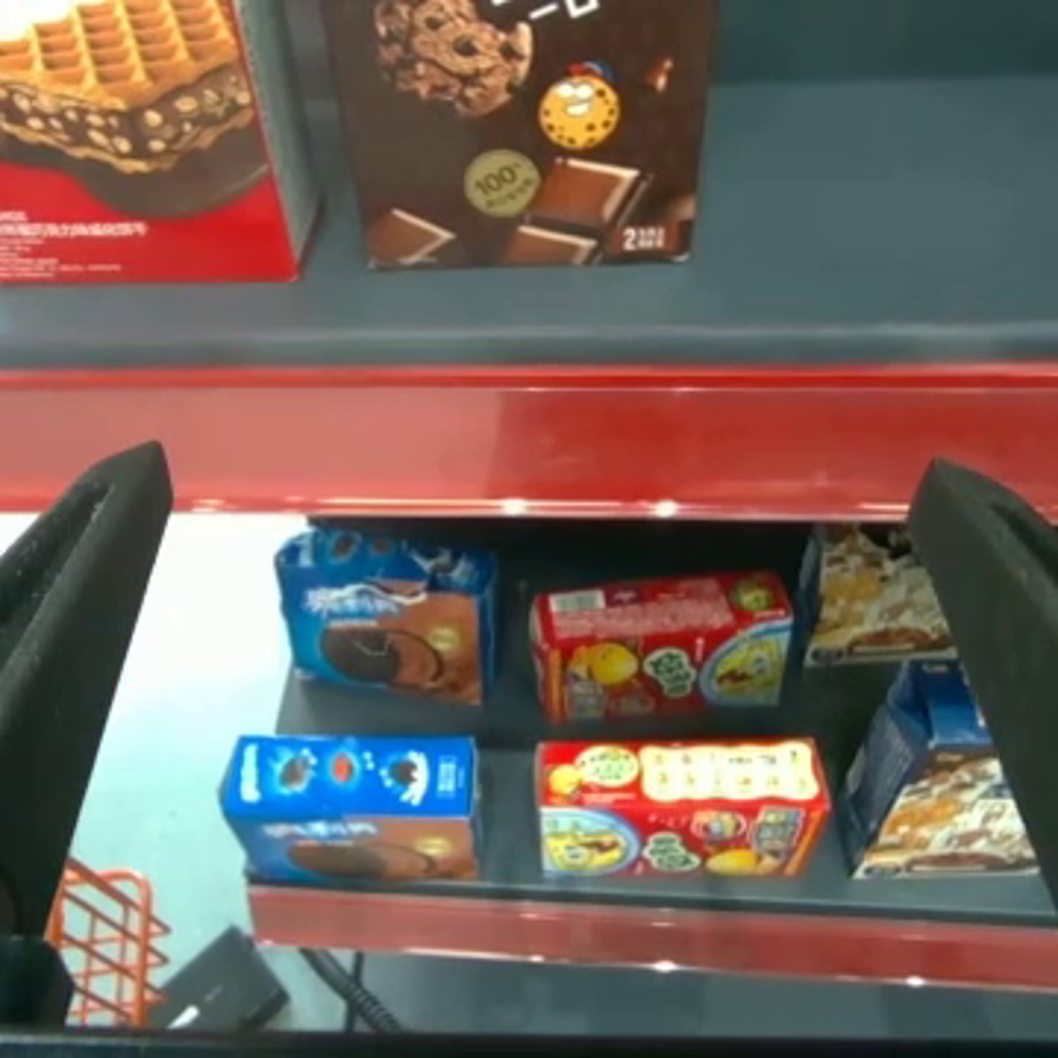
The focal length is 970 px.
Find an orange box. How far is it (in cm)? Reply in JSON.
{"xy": [656, 806], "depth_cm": 50.5}
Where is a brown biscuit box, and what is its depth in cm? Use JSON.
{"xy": [518, 101], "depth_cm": 23.3}
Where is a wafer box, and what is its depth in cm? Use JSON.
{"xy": [101, 116], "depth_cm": 24.2}
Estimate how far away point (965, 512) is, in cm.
11.4
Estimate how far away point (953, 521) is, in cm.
11.7
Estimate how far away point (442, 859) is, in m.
0.544
